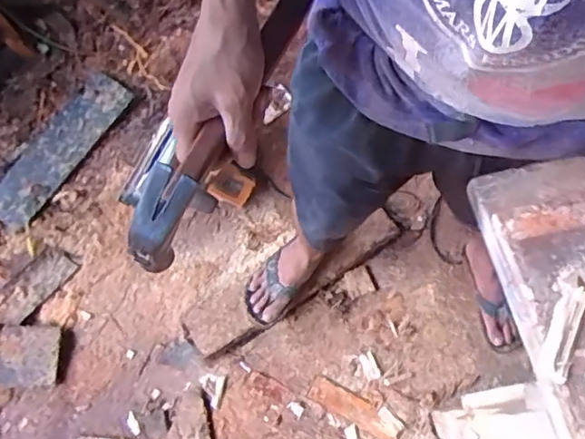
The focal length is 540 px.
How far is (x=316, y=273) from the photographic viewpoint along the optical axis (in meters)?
1.18

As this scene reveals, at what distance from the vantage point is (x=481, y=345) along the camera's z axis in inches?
47.74

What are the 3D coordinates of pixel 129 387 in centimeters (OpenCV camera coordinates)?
(-35.2, 36.5, 120.1)

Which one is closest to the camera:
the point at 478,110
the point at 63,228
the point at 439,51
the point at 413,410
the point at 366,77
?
the point at 439,51

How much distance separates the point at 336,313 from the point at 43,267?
2.203 feet

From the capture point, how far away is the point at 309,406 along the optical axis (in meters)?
1.15

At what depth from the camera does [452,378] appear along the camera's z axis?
117.4cm

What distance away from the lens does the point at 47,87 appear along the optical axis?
131.1cm

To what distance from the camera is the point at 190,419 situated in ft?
3.75

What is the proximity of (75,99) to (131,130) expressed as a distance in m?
0.15

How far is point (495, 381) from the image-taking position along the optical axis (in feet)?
3.85

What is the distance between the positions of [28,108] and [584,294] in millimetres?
1281

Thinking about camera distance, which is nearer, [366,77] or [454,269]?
[366,77]

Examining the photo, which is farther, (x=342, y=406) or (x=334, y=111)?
(x=342, y=406)

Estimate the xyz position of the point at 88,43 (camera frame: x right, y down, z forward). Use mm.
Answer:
(-492, -428, 1329)

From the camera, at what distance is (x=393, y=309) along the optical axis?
122.1 centimetres

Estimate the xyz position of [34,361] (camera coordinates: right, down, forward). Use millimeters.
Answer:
(-553, 305, 1200)

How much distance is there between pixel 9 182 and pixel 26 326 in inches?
13.00

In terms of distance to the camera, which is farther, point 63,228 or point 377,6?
point 63,228

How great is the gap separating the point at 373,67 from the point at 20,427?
3.695 ft

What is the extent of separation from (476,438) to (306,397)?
48.1 cm

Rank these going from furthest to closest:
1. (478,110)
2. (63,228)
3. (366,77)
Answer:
(63,228), (366,77), (478,110)

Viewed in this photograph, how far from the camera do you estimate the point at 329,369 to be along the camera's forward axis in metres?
1.17
